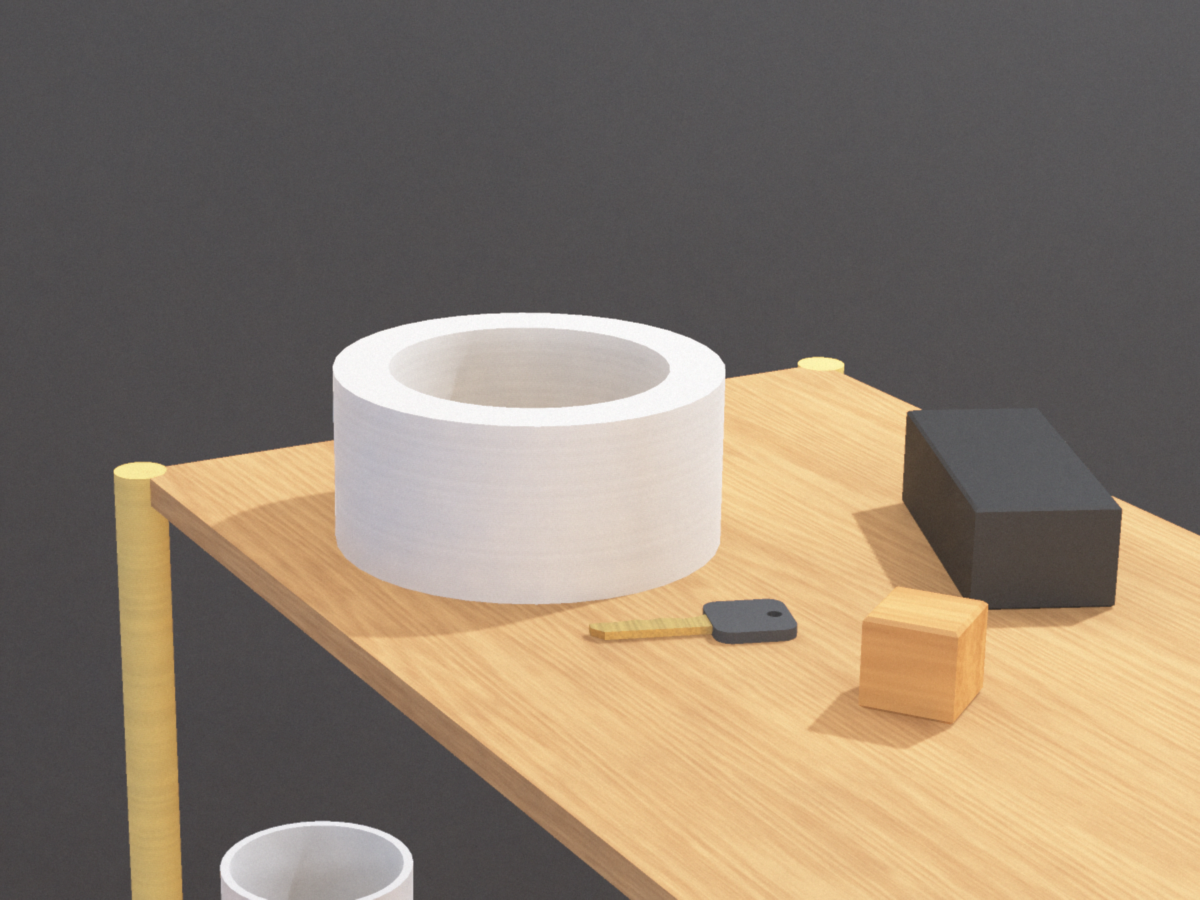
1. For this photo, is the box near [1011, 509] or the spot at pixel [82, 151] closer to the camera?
box near [1011, 509]
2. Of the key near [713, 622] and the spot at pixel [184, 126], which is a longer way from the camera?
spot at pixel [184, 126]
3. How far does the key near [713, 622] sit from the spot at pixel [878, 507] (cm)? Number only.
10.9
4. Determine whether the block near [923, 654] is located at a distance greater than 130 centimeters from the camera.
No
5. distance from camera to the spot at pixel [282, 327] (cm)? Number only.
128.8
